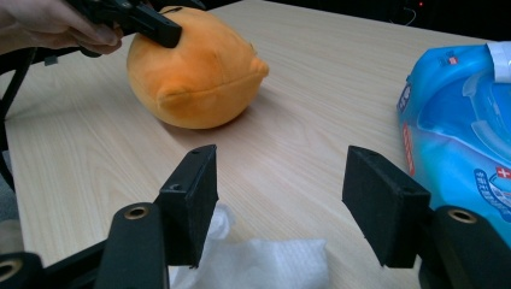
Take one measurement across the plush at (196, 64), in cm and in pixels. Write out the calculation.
Physical size ≈ 10.8 cm
Opposite edges: (154, 113), (229, 27)
Size in pixels = √((229 − 154)² + (113 − 27)²) = 114 px
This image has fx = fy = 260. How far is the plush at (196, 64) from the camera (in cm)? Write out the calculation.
Distance from the camera = focal length × physical size ÷ size in pixels = 260 × 10.8 ÷ 114 = 24.6 cm
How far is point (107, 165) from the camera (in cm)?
25.8
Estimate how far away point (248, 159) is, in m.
0.247
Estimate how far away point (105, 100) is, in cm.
36.3
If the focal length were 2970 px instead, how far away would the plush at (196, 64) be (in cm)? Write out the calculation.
Distance from the camera = focal length × physical size ÷ size in pixels = 2970 × 10.8 ÷ 114 = 281.4 cm
